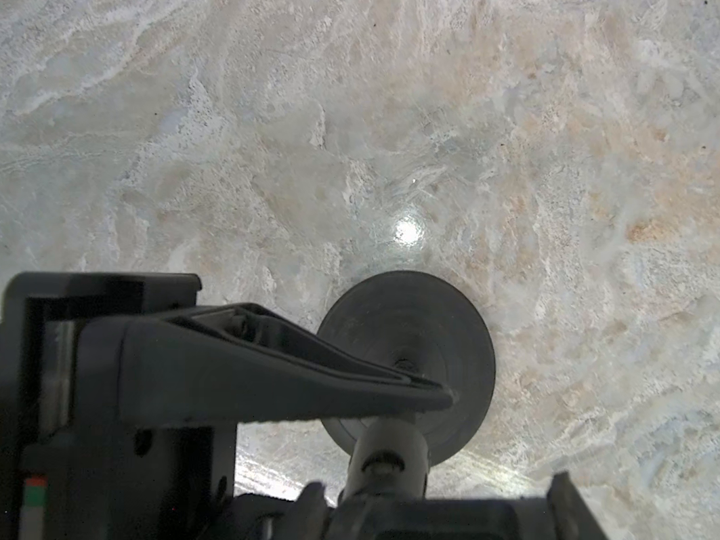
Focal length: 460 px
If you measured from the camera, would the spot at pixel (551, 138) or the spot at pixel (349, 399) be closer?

The spot at pixel (349, 399)

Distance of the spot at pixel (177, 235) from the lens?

12.0 inches

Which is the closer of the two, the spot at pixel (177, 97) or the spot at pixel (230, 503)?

The spot at pixel (230, 503)

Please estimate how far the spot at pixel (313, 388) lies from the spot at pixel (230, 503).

2.8 inches

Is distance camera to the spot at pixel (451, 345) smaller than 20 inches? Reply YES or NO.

YES

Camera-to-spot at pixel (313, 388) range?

4.7 inches

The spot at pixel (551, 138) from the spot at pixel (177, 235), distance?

9.6 inches

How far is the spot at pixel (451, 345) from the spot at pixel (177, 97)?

8.8 inches

